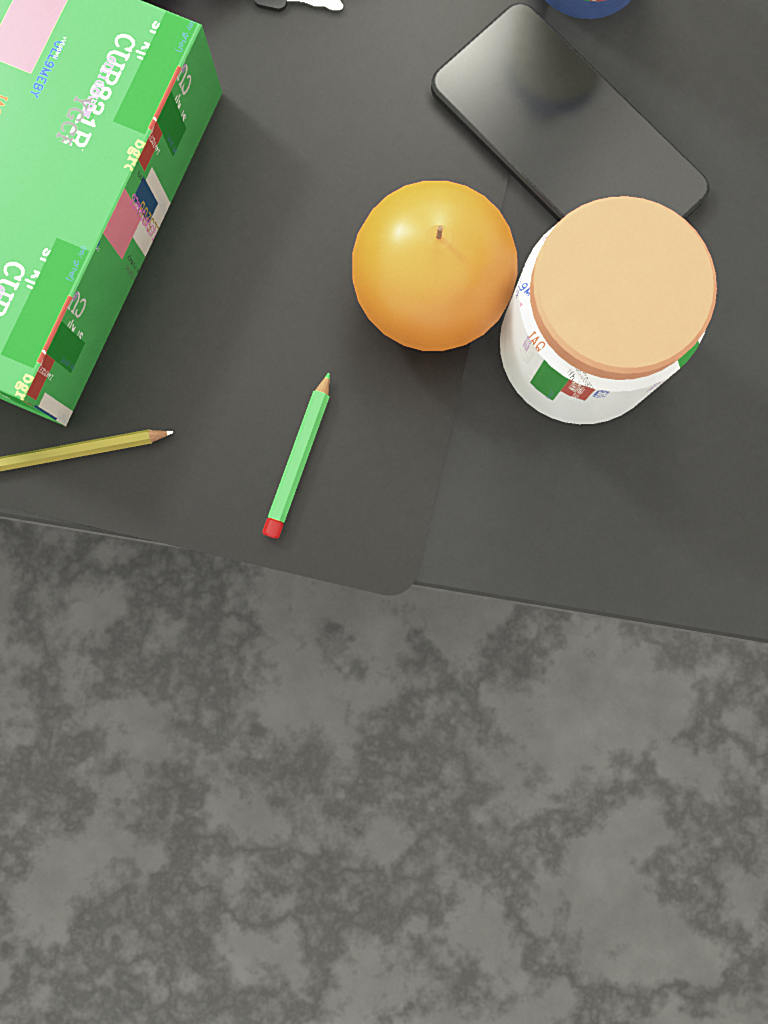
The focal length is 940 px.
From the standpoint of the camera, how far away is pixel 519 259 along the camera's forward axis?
1.660 feet

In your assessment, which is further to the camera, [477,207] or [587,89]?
[587,89]

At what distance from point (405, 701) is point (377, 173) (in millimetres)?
736

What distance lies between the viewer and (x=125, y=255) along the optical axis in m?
0.479

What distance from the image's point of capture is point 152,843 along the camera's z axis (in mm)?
1102

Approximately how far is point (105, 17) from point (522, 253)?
0.238 metres

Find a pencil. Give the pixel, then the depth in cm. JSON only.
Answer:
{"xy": [297, 460], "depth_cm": 48.4}

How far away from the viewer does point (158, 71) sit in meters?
0.453

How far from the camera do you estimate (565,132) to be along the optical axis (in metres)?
0.505

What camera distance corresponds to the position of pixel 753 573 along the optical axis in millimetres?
487

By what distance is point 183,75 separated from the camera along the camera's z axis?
45.9 centimetres

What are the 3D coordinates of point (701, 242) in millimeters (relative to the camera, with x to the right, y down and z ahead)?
(137, -116, 406)

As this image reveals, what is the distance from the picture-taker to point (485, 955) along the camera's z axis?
1.089 m

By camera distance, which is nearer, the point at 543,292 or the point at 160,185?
the point at 543,292

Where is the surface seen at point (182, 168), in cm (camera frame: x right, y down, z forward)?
(-10.8, -18.4, 50.4)

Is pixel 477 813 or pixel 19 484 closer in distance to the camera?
pixel 19 484

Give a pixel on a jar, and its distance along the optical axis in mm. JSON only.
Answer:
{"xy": [607, 309], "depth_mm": 403}

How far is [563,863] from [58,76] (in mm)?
970

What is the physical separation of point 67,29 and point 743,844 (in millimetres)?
1068
